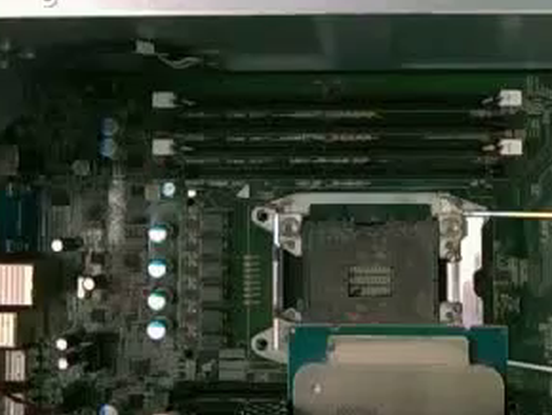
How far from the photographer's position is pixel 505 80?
1.050 feet

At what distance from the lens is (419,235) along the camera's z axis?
0.325 meters

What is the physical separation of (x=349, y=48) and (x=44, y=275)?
0.159 m

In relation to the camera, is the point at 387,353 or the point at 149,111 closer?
the point at 387,353

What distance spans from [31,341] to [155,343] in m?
0.051

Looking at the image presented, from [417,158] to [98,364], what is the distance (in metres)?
0.165

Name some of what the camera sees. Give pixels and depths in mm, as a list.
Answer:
- green motherboard (71, 170): 346 mm
- cpu cover (543, 294): 322 mm

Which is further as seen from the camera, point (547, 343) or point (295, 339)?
point (547, 343)

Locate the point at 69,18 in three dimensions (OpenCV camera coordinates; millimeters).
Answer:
(-52, -48, 195)

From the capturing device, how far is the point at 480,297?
324mm

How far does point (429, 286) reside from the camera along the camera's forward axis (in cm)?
32.4

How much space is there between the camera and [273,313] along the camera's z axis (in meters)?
0.332

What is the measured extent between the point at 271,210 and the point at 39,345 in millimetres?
117

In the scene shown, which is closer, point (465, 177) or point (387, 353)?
point (387, 353)

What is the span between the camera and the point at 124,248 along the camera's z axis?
1.127 feet

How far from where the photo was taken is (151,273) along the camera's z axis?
1.096 feet

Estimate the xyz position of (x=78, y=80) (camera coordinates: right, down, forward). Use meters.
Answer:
(-0.087, -0.057, 0.343)

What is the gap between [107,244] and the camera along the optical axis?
345mm
